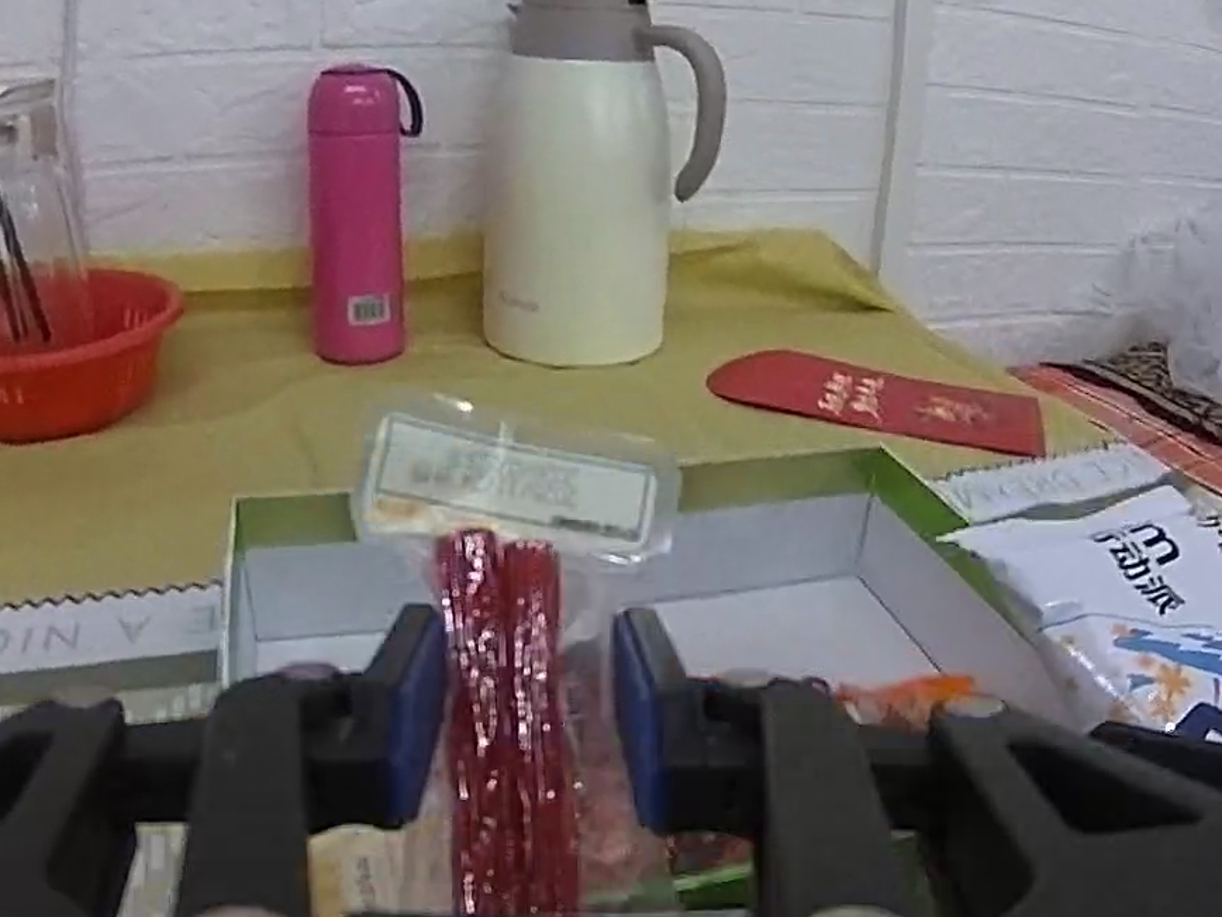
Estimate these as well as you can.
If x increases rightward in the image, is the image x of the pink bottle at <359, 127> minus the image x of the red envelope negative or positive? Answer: negative
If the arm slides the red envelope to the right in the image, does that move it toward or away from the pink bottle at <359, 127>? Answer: away from
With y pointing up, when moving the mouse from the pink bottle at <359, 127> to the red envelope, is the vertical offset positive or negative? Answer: negative
